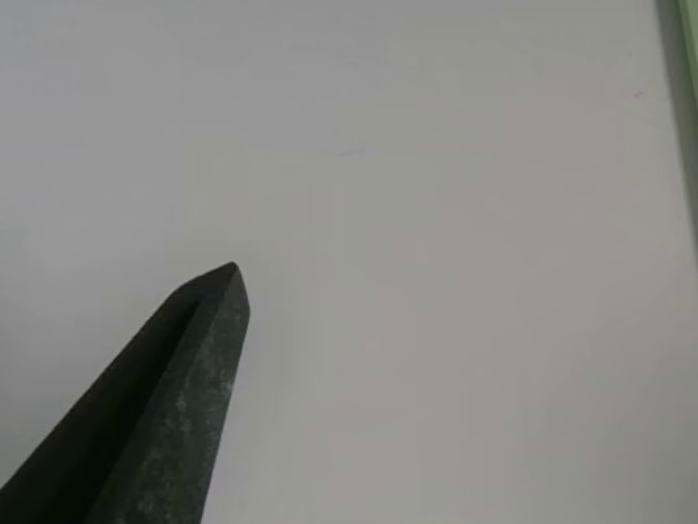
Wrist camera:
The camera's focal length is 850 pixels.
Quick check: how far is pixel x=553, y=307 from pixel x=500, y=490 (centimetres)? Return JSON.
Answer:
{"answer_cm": 7.5}
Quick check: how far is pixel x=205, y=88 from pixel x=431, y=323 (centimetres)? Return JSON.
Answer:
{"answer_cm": 13.0}
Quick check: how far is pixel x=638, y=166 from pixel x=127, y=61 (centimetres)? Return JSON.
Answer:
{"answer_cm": 21.0}
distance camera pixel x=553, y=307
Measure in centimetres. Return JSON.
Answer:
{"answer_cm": 32.8}
